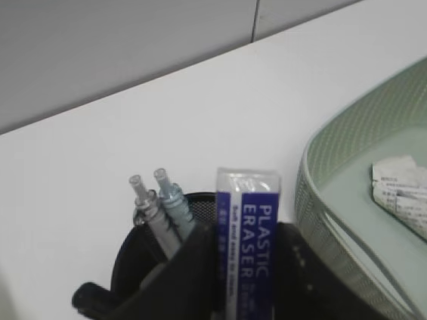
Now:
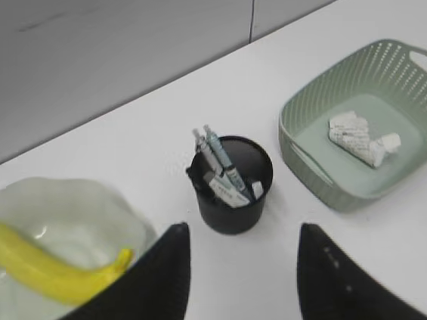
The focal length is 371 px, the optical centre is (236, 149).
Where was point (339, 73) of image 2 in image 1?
[394, 94]
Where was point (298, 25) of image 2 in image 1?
[320, 22]
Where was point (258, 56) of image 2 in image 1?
[262, 60]
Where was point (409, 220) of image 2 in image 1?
out of view
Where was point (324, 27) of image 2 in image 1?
[358, 29]
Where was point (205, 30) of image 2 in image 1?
[183, 10]
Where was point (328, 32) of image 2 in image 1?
[364, 35]
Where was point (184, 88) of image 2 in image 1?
[143, 97]
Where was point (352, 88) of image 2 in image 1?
[406, 120]
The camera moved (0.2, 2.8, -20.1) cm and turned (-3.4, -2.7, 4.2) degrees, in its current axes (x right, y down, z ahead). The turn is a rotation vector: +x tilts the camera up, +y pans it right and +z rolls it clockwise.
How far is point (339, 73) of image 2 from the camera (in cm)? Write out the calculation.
Same point in image 1: (394, 94)
Lens distortion: small
Without the rotation = (394, 94) rotated by (3.4, 2.7, -4.2) degrees = (412, 57)
Shift in x = 412 − 339 = 73 px
Pixels from centre = 412 − 236 = 176 px
Depth = (focal length × move right − pixels from centre × move ahead) / shift = (371 × 0.2 − 176 × (-20.1)) / 73 = (74.2 − (-3537.6)) / 73 = 3611.8 / 73 = 49.5 cm
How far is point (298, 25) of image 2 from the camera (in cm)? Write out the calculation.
Same point in image 1: (320, 22)
Lens distortion: small
Without the rotation = (320, 22) rotated by (3.4, 2.7, -4.2) degrees = (330, -11)
Shift in y = -11 − 25 = -36 px
Pixels from centre = -11 − 149 = -160 px
Depth = (focal length × move down − pixels from centre × move ahead) / shift = (371 × 2.8 − (-160) × (-20.1)) / (-36) = (1038.8 − 3216) / (-36) = -2177.2 / (-36) = 60.5 cm
